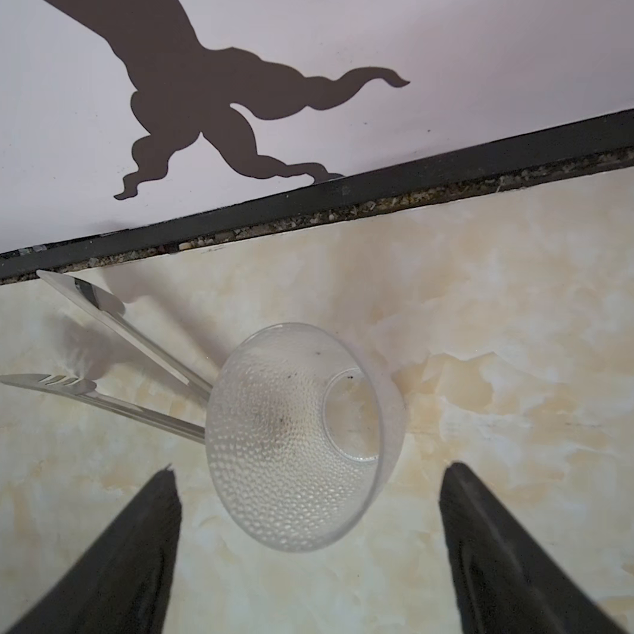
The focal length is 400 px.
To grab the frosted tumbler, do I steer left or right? right
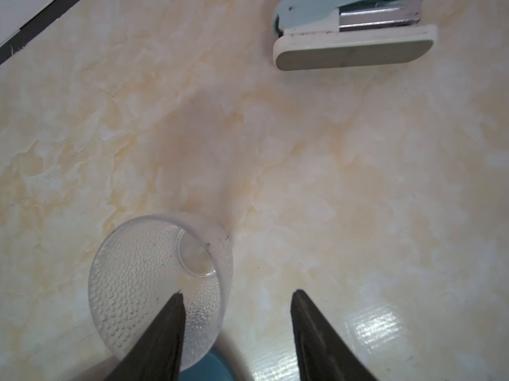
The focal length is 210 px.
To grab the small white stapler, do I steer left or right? right
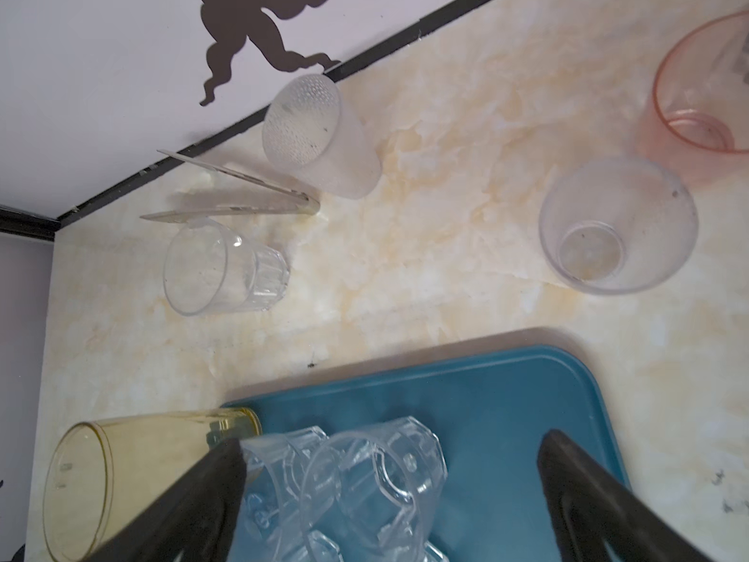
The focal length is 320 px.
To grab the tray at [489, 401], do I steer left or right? right
